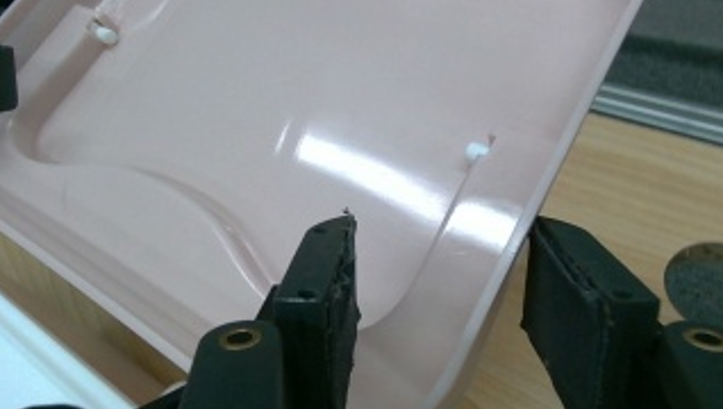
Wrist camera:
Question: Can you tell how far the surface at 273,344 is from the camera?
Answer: That's 6.7cm.

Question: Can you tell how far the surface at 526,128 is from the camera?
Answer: That's 14.3cm.

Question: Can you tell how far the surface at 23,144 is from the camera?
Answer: That's 20.4cm.

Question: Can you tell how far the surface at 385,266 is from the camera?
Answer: That's 14.0cm.

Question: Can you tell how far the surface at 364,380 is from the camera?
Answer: That's 10.1cm.

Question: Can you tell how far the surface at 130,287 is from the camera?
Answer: That's 15.8cm.

